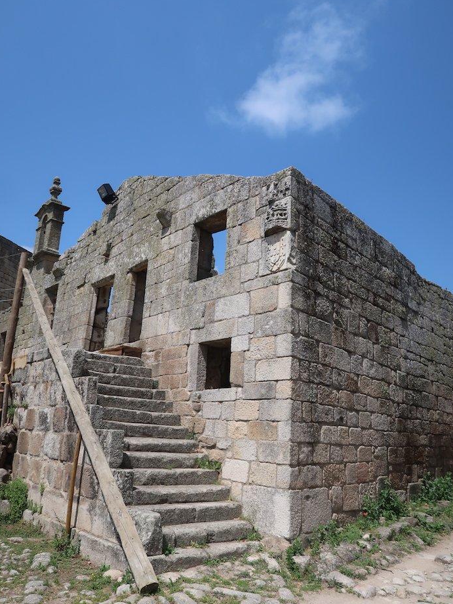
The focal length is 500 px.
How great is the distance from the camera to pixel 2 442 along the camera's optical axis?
739 centimetres

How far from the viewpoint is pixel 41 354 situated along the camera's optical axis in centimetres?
695

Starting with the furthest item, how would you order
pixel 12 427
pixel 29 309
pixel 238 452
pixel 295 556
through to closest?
pixel 29 309 > pixel 12 427 > pixel 238 452 > pixel 295 556

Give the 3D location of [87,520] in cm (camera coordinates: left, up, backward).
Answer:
(140, -219, -505)

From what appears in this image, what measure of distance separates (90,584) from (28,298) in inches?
426

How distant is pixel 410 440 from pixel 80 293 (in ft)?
22.4

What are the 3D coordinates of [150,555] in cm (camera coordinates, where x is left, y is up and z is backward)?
(63, -211, -419)

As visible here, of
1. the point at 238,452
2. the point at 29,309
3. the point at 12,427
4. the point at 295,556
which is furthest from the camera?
the point at 29,309

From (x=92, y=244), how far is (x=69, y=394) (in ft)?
17.7

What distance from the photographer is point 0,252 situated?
64.0ft

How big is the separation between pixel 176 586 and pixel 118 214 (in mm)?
7348

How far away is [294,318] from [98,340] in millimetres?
5611

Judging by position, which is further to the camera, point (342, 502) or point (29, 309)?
point (29, 309)

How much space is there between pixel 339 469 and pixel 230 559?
1.83 metres

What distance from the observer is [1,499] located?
6524 millimetres

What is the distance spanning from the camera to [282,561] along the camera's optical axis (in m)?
4.72

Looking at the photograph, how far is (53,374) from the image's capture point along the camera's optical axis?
257 inches

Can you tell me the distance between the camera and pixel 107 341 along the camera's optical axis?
909 centimetres

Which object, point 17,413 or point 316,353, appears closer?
point 316,353

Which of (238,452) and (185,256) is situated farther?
(185,256)

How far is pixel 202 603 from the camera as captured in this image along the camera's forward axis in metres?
3.75

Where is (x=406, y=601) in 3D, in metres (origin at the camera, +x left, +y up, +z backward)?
(-1.49, -2.48, -4.20)

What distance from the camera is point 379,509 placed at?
626cm
